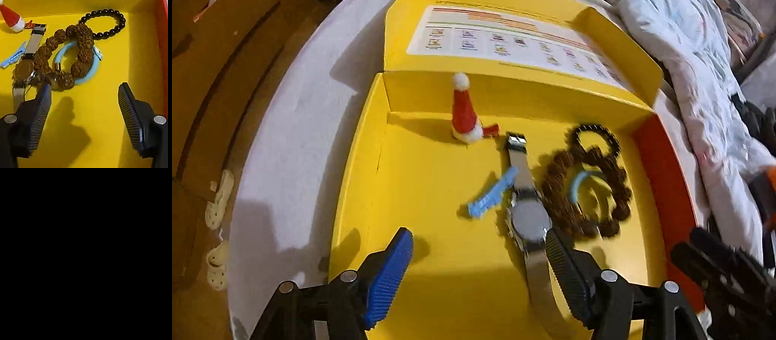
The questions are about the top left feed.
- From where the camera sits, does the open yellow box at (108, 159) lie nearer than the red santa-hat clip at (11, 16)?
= yes
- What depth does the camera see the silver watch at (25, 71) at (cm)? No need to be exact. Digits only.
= 23
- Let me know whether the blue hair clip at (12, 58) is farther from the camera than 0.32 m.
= no
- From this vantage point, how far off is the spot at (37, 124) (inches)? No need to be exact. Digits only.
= 3
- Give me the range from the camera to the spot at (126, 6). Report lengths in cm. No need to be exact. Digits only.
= 24
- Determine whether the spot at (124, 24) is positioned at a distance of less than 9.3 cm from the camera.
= no
